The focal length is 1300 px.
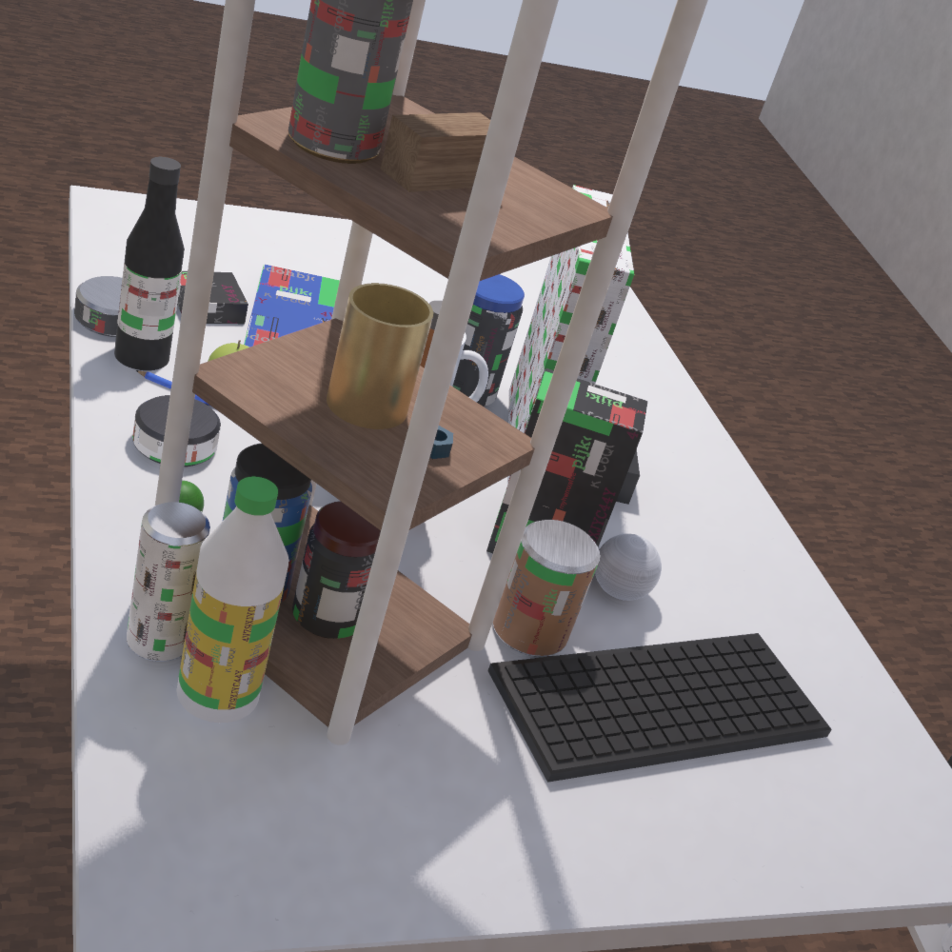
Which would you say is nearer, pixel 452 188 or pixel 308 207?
pixel 452 188

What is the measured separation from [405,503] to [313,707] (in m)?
0.25

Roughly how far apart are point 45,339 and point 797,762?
2.38 meters

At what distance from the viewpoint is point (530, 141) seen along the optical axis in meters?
5.01

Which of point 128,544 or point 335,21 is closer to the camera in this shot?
point 335,21

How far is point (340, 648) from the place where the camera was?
1126mm

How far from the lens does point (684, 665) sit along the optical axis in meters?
1.22

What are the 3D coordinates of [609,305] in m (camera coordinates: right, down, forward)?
(0.134, -0.171, 1.303)

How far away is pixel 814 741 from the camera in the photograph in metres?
1.21

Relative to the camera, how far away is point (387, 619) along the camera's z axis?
1.17 metres

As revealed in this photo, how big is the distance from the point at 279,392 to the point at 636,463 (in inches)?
20.89

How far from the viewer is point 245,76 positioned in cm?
480.4

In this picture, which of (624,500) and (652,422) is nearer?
(624,500)

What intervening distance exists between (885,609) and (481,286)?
1921 millimetres

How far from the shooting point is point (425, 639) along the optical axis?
1163 mm

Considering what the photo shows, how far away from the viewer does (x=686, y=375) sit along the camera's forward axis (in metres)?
1.74

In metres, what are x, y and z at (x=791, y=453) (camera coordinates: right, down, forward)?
(0.858, -0.061, 3.541)
